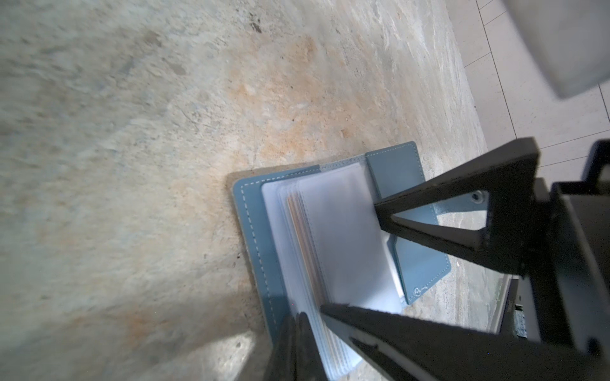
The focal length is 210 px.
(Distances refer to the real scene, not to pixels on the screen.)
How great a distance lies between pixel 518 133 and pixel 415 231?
2.030 feet

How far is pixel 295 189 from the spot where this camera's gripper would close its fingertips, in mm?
57

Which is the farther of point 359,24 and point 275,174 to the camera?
point 359,24

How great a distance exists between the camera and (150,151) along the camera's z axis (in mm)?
81

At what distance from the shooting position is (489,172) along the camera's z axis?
9.4 centimetres

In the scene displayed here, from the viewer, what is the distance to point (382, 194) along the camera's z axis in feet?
0.457

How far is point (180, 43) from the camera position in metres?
0.095

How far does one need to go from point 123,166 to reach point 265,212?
5.4 cm

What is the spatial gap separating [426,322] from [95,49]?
5.52 inches

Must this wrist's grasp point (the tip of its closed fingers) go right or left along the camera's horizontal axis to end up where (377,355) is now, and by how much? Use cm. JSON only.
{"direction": "right", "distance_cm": 3.4}

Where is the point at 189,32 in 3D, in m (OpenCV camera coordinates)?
(-0.048, -0.074, 0.099)

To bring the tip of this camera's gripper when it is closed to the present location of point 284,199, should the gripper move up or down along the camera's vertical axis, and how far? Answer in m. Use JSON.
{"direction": "up", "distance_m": 0.052}

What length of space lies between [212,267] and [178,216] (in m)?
0.023

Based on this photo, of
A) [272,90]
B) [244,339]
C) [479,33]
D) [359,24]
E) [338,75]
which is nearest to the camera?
[244,339]

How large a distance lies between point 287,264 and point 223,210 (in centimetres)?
3.6

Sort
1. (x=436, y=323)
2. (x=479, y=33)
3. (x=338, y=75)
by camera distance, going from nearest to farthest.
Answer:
(x=436, y=323) → (x=338, y=75) → (x=479, y=33)

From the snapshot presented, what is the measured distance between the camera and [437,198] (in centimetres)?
11.1

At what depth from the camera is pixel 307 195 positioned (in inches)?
4.17

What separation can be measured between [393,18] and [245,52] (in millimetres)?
254

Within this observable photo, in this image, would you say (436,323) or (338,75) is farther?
(338,75)

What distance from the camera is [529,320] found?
0.093 meters

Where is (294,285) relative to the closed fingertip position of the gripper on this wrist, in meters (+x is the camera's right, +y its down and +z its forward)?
(0.001, -0.016, 0.003)

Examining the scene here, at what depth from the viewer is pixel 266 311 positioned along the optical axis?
0.298 ft

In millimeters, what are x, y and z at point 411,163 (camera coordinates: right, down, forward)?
(90, -28, 163)

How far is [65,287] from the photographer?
0.202 feet

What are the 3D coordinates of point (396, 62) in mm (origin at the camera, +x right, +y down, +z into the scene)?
(120, -153, 248)
